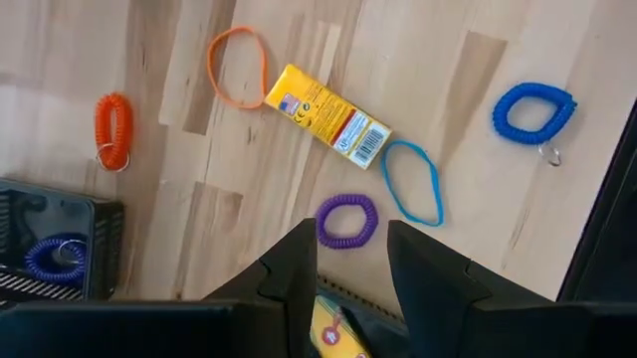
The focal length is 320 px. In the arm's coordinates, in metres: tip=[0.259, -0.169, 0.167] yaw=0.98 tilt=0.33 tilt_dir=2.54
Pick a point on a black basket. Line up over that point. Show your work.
Black basket: at (43, 212)
Going straight down, the gripper lands at: (332, 201)
Error right in the image ≈ -0.263 m
Error up in the image ≈ -0.012 m
Image right, in the arm's axes = (cos(yaw), sin(yaw)) = (cos(0.98), sin(0.98)) = (0.557, 0.830)
Image up, in the arm's axes = (-sin(yaw), cos(yaw)) = (-0.830, 0.557)
Move = error right × image right + error up × image up = -0.263 × (0.557, 0.830) + (-0.012) × (-0.830, 0.557) = (-0.137, -0.225) m
New position = tip + move = (0.259, -0.169) + (-0.137, -0.225) = (0.122, -0.394) m
Distance to move = √((-0.137)² + (-0.225)²) = 0.263 m
Lined up already (within 0.02 m)? 0.263 ≥ 0.02, so no
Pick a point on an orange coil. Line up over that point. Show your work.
Orange coil: at (113, 147)
Going straight down, the gripper lands at: (332, 201)
Error right in the image ≈ -0.184 m
Error up in the image ≈ 0.045 m
Image right, in the arm's axes = (cos(yaw), sin(yaw)) = (cos(0.98), sin(0.98)) = (0.557, 0.830)
Image up, in the arm's axes = (-sin(yaw), cos(yaw)) = (-0.830, 0.557)
Move = error right × image right + error up × image up = -0.184 × (0.557, 0.830) + 0.045 × (-0.830, 0.557) = (-0.140, -0.128) m
New position = tip + move = (0.259, -0.169) + (-0.140, -0.128) = (0.119, -0.297) m
Distance to move = √((-0.140)² + (-0.128)²) = 0.190 m
Lined up already (within 0.02 m)? 0.190 ≥ 0.02, so no
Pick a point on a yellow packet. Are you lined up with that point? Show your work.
Yellow packet: at (319, 110)
Going straight down, the gripper lands at: (332, 201)
Error right in the image ≈ -0.010 m
Error up in the image ≈ 0.070 m
Image right, in the arm's axes = (cos(yaw), sin(yaw)) = (cos(0.98), sin(0.98)) = (0.557, 0.830)
Image up, in the arm's axes = (-sin(yaw), cos(yaw)) = (-0.830, 0.557)
Move = error right × image right + error up × image up = -0.010 × (0.557, 0.830) + 0.070 × (-0.830, 0.557) = (-0.064, 0.031) m
New position = tip + move = (0.259, -0.169) + (-0.064, 0.031) = (0.195, -0.138) m
Distance to move = √((-0.064)² + 0.031²) = 0.071 m
Lined up (within 0.02 m)? 0.071 ≥ 0.02, so no
